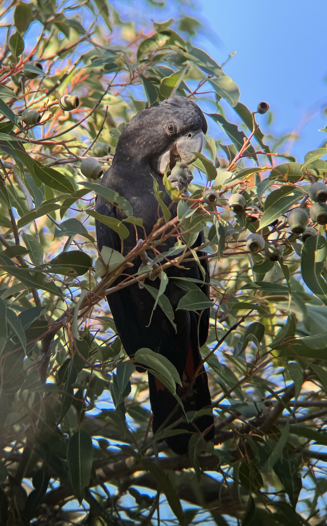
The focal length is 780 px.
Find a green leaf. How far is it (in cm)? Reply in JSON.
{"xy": [79, 462], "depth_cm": 115.9}
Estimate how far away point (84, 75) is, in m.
1.560
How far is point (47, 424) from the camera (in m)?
1.243
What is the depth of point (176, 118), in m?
1.413
